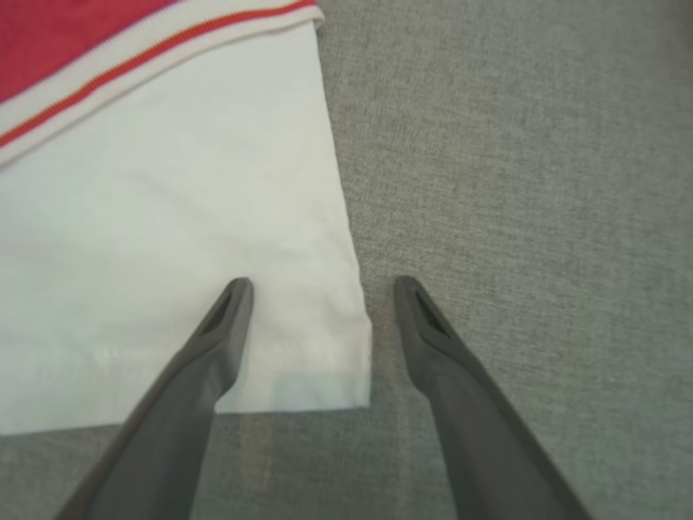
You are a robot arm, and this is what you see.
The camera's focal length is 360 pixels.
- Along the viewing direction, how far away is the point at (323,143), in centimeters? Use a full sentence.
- The range from the camera to the point at (323,143) is 10.4 centimeters.
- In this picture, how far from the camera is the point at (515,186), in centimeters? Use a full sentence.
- Relative to the camera, the point at (515,186) sits at a depth of 11.7 centimeters.
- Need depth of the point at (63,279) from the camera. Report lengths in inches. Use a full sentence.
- The point at (63,279) lies at roughly 3.4 inches from the camera.
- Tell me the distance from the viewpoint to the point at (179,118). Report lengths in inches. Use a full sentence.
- Looking through the camera, the point at (179,118) is about 3.8 inches away.
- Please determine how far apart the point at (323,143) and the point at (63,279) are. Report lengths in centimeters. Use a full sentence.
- The estimated distance from the point at (63,279) to the point at (323,143) is 8.1 centimeters.
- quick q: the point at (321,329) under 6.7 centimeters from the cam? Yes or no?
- No.
